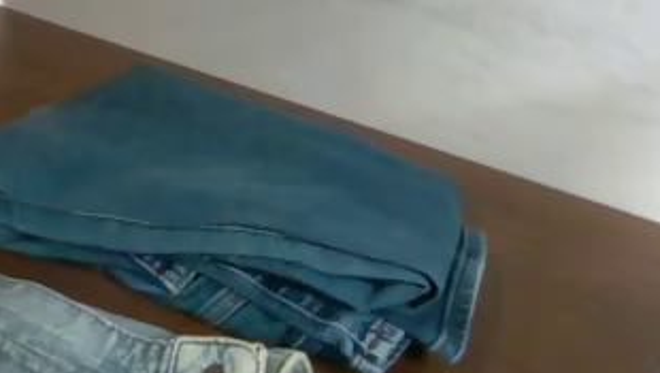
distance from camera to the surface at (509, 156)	24.4 inches
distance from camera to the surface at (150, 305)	13.9 inches
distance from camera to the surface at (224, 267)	13.7 inches
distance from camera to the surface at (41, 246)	14.1 inches
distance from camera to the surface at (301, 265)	13.5 inches
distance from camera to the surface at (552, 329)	17.1 inches
